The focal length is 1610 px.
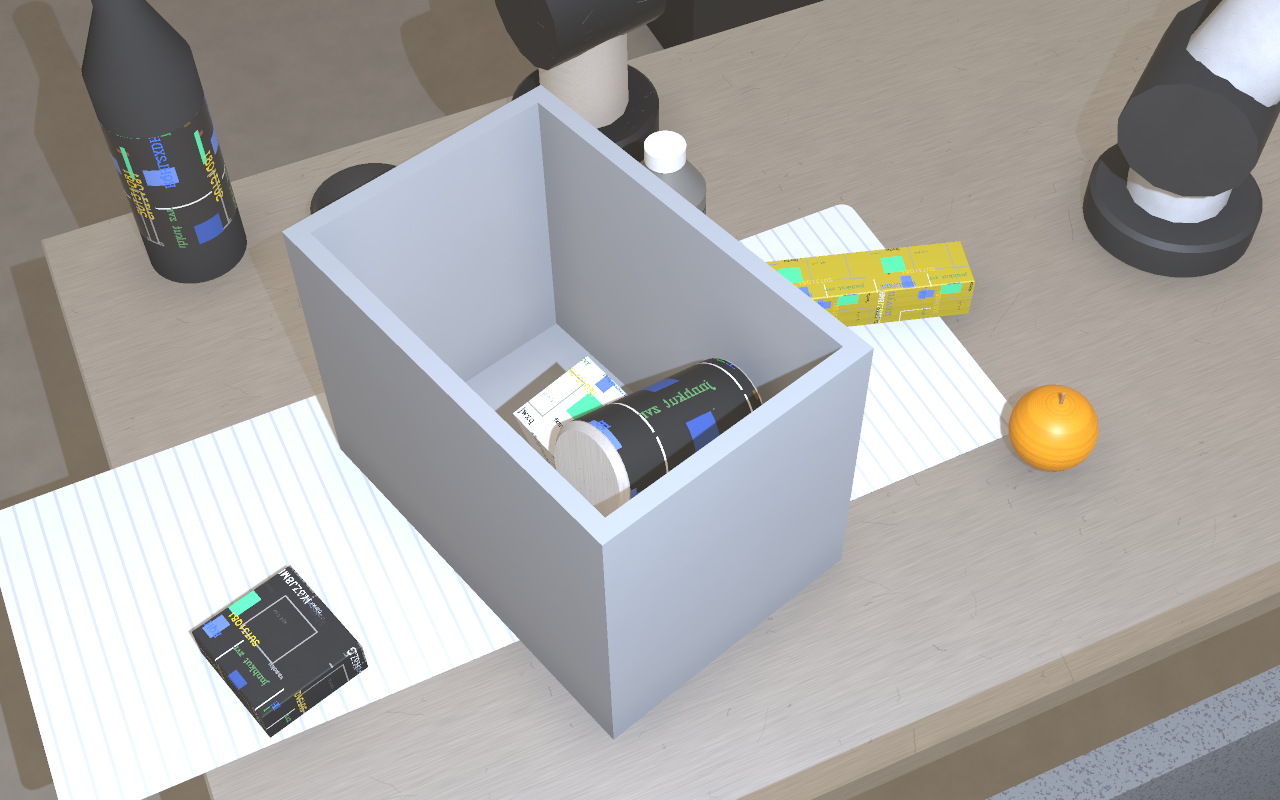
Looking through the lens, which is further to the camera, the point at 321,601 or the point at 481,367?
the point at 481,367

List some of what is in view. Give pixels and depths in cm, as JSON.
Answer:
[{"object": "box", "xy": [280, 650], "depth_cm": 100.8}]

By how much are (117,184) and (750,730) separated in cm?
169.4

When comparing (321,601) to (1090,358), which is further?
(1090,358)

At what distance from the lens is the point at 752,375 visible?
1.01 m

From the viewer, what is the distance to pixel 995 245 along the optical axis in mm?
1255

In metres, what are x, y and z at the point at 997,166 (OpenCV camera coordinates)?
(0.292, -0.190, 1.310)

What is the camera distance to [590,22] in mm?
1191

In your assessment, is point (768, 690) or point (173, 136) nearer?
point (768, 690)

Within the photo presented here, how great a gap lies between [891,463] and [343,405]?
1.247 feet

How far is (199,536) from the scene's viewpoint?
3.595 ft

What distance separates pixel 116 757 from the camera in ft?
3.26

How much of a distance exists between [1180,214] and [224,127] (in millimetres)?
1640

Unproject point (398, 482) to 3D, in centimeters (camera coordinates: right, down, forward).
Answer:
(-16.0, 5.5, 106.7)

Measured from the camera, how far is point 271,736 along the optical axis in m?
1.00

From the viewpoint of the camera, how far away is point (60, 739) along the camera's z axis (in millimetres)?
1003

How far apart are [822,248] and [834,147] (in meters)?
0.12

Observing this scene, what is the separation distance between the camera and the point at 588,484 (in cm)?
94.1
